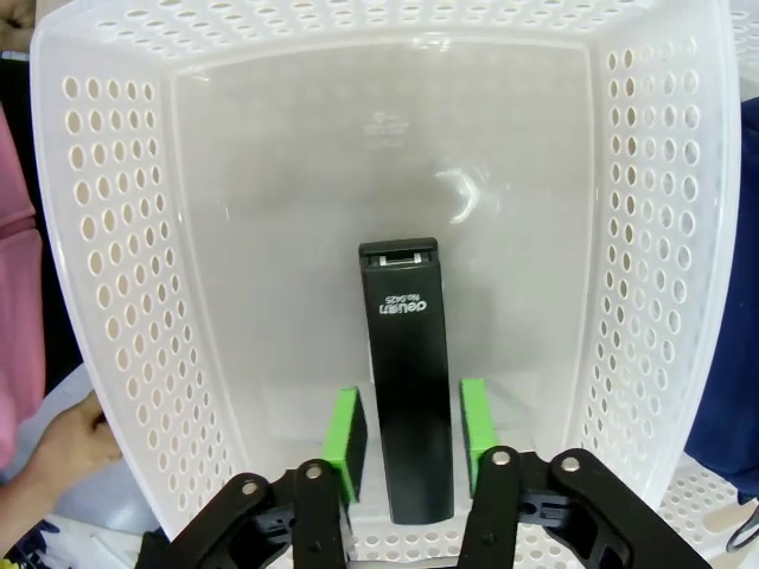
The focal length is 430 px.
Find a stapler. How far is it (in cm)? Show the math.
Pixel: (407, 379)
Opposite edges: (375, 386), (449, 378)
Span in the image = sqrt((449 - 375)**2 + (386 - 378)**2) = 74 px
Real span ~ 2.8 cm
Depth = focal length * real span / span in the image = 430 * 2.8 / 74 = 16.3 cm
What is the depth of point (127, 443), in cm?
13.4
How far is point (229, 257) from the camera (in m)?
0.182
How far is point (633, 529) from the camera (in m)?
0.068
